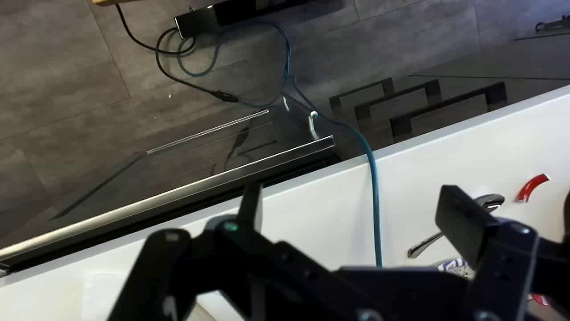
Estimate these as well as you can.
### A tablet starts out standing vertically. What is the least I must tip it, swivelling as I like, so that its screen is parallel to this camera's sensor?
~73°

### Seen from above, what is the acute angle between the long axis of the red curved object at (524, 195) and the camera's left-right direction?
~50°

